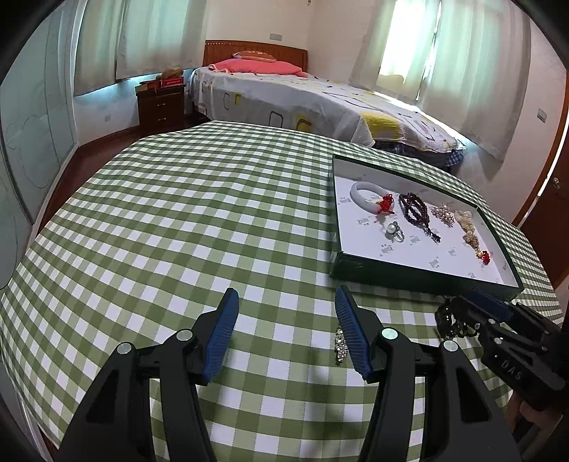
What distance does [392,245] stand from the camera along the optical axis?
23.9 cm

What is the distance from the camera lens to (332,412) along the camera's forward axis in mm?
112

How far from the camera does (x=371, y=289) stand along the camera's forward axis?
19.2 cm

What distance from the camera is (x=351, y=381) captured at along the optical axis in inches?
5.11

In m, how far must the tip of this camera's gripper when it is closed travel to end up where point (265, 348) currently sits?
0.05

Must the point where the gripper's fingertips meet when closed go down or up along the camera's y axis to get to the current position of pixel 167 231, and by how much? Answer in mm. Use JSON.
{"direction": "up", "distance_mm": 42}

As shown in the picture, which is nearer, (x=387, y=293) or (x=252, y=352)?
(x=252, y=352)

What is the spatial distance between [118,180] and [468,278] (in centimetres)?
48.2

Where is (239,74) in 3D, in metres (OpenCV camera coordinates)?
(-0.388, -1.320, 1.359)

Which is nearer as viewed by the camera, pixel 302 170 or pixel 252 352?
pixel 252 352

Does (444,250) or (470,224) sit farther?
(470,224)

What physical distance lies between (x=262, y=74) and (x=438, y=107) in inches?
61.15

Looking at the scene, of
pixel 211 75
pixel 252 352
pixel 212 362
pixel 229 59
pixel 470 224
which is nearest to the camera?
pixel 212 362

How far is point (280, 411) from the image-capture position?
110 millimetres

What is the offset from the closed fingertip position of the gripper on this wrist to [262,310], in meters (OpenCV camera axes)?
(-0.019, 0.022, 0.033)

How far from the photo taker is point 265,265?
0.20 meters

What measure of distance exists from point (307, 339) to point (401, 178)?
0.989 feet

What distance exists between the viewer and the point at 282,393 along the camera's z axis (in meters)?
0.12

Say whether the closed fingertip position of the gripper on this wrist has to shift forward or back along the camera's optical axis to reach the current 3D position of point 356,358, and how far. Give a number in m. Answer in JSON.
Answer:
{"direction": "back", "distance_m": 0.055}

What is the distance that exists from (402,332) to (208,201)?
0.25 meters

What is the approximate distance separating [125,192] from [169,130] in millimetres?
1926

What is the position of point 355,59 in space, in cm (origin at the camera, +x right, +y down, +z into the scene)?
(72.4, -192.5, 167.0)

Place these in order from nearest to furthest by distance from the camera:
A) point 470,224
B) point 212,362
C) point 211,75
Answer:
point 212,362
point 470,224
point 211,75

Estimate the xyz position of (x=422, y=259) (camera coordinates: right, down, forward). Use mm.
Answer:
(165, 26, 230)

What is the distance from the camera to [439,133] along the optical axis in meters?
1.08

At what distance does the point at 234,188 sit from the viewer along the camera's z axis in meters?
0.27

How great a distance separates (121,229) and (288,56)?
2.90m
